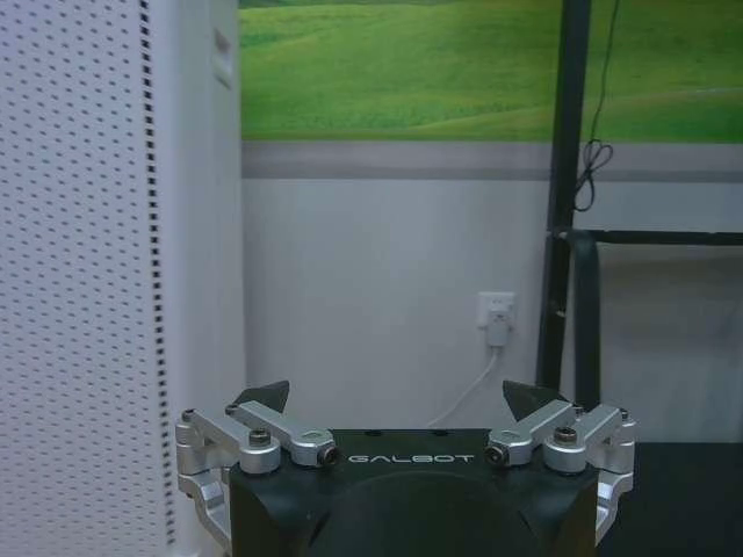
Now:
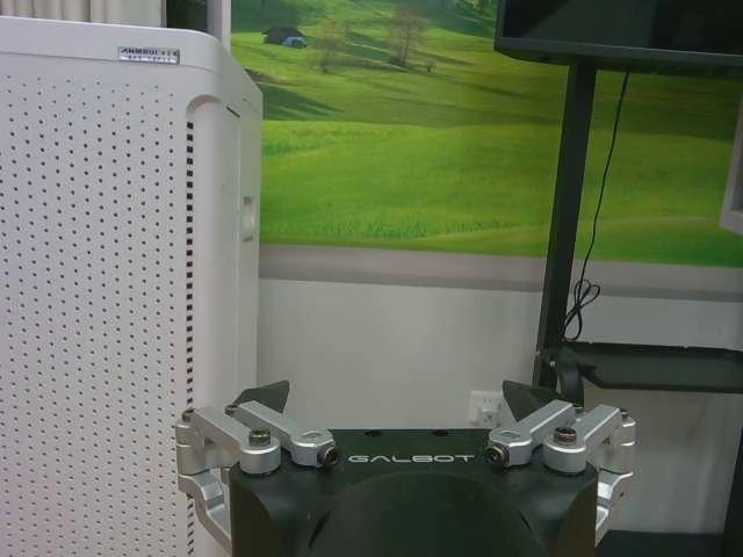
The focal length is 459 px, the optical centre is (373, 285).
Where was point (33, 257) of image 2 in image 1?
out of view
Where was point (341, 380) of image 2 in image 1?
[341, 286]
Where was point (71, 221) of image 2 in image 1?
[13, 7]
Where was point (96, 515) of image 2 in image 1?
[60, 353]
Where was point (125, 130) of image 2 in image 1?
out of view
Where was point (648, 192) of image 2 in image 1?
[663, 63]
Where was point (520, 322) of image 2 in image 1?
[529, 214]
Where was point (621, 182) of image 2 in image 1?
[633, 54]
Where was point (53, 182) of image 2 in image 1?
out of view
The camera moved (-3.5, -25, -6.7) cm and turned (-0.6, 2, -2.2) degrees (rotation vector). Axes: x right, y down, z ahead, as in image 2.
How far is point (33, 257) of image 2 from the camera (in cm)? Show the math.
Same point in image 1: out of view, so can't triangulate
Depth ≈ 55.9 cm
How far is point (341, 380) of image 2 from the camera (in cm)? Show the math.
Same point in image 1: (341, 286)
Lens distortion: small
Corrected for the turn = (341, 286) rotated by (0.6, -2, 2.2) degrees = (325, 280)
Shift in y = 280 - 380 = -100 px
Pixels from centre = 280 - 285 = -5 px
Depth = (focal length × move down - pixels from centre × move ahead) / shift = (459 × (-25) - (-5) × (-6.7)) / (-100) = (-11475 - 33.5) / (-100) = -11508.5 / (-100) = 115.1 cm
